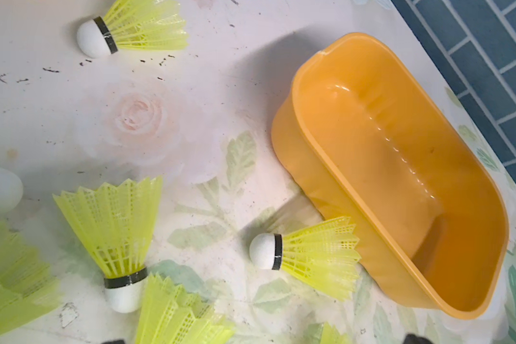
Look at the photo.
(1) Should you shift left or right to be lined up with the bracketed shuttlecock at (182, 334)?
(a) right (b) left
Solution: b
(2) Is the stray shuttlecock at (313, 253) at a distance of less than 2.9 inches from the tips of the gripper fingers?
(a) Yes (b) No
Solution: b
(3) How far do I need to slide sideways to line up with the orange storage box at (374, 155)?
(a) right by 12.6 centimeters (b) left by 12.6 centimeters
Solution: a
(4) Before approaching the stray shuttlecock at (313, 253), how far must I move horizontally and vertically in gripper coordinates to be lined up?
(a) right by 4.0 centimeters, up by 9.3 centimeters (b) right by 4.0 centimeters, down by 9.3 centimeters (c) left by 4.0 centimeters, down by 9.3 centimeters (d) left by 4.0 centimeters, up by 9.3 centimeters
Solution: b
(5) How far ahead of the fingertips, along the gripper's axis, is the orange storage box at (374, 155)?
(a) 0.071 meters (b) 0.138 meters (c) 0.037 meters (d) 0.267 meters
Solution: d
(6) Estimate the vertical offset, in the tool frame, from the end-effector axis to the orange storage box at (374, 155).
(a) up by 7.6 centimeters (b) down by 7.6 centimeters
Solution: b
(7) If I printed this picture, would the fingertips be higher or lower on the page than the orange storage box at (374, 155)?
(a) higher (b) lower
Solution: b
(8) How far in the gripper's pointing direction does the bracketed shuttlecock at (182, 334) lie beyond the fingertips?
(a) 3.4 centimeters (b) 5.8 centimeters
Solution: b
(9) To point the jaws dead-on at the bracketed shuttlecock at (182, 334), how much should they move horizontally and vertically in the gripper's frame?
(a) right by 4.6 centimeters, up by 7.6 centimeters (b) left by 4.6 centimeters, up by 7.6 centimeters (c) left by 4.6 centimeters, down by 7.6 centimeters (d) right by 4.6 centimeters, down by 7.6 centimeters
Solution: c
